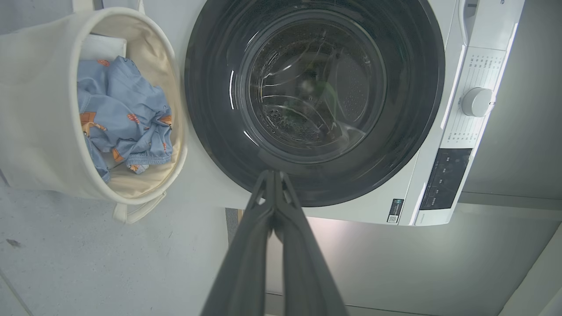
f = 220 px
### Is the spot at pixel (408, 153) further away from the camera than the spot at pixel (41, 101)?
Yes

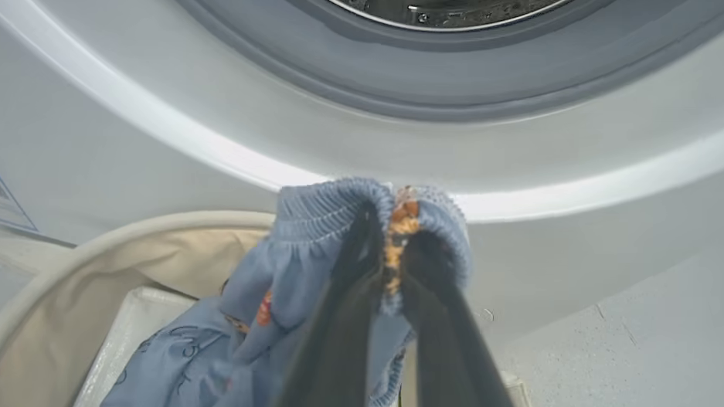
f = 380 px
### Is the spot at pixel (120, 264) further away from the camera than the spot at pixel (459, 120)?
Yes

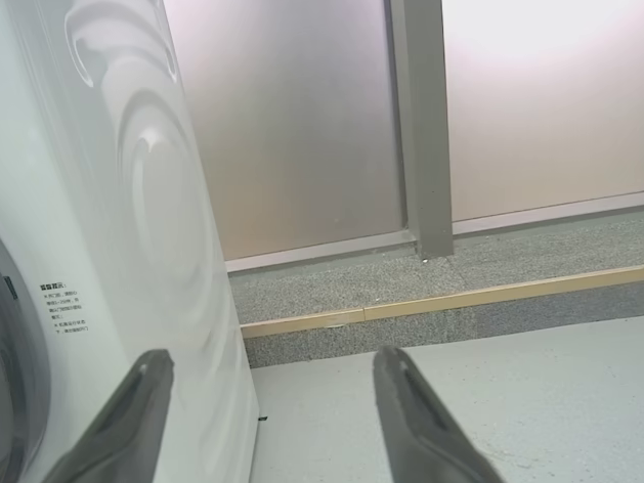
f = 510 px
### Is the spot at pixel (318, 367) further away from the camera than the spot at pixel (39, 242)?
Yes

